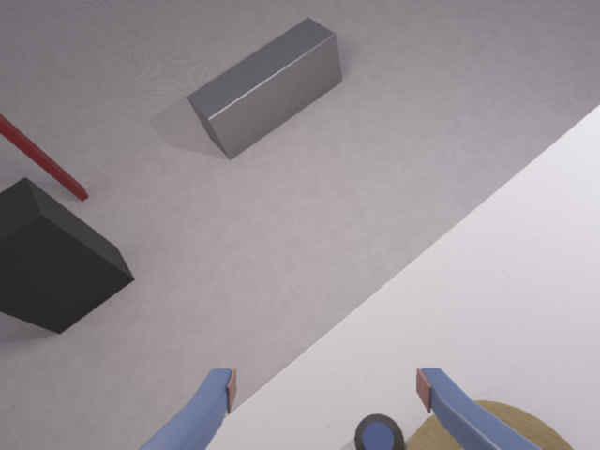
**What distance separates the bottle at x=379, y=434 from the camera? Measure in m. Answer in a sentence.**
The bottle at x=379, y=434 is at a depth of 0.39 m.

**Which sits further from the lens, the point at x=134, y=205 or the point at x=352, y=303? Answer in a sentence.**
In this photo, of the point at x=352, y=303 and the point at x=134, y=205, the more distant one is the point at x=134, y=205.

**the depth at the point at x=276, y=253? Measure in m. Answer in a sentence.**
The point at x=276, y=253 has a depth from the camera of 1.62 m.

